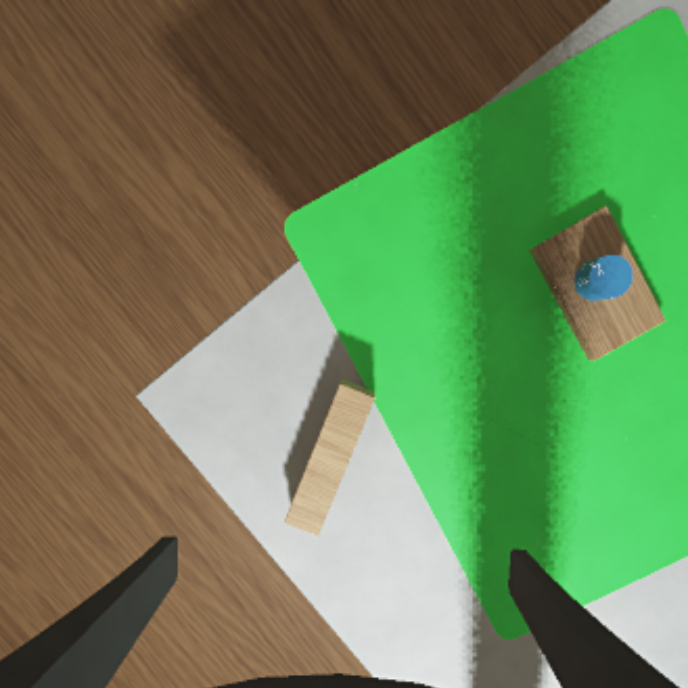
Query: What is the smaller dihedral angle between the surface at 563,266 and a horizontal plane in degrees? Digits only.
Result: 1
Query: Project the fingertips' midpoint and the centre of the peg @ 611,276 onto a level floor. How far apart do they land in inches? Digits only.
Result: 9.7
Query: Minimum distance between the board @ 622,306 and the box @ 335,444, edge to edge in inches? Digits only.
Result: 7.7
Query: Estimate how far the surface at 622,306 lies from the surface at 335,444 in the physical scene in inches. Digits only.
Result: 11.6
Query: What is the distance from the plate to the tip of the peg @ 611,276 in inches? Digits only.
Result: 1.4
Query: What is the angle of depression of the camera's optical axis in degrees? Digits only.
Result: 87
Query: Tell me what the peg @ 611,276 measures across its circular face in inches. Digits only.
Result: 1.5
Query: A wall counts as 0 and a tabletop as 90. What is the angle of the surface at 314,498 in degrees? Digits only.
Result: 90
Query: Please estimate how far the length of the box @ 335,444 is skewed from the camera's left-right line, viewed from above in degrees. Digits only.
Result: 68
